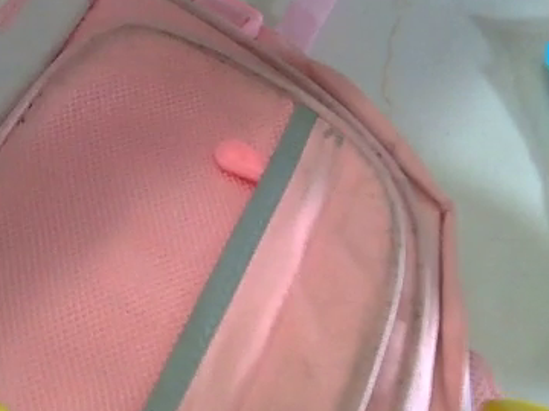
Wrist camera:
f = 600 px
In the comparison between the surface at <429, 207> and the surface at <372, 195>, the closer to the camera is the surface at <372, 195>.
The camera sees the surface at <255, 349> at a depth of 20.5 centimetres.
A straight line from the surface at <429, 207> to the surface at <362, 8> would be 19.7 centimetres long.
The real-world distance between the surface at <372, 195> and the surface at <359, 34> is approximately 21.0 centimetres.
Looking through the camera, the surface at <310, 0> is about 40.2 centimetres away.
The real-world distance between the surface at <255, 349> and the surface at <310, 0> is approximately 27.2 centimetres.
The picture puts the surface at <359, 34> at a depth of 40.5 centimetres.
